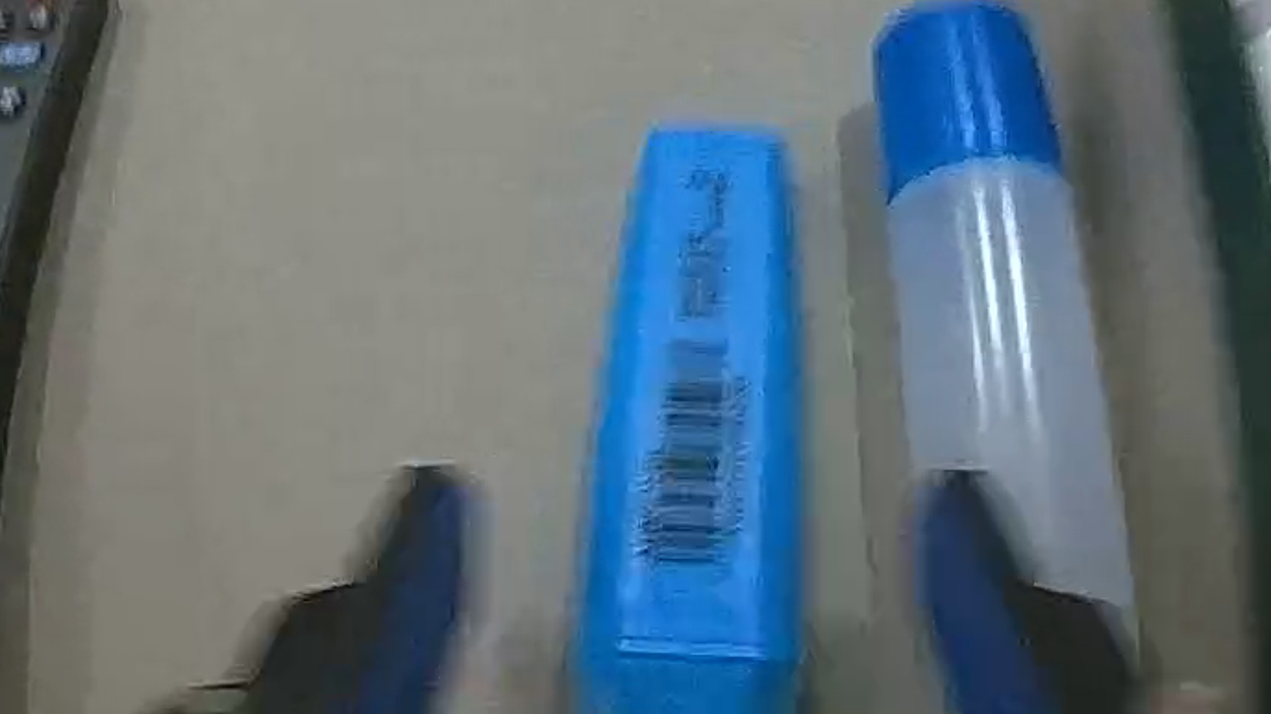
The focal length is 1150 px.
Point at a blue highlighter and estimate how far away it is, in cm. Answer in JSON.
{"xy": [700, 463], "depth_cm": 13.5}
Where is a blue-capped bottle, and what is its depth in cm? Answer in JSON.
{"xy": [992, 278], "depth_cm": 13.8}
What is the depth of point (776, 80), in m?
0.179
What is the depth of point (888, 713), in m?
0.136
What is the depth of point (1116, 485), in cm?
13.1
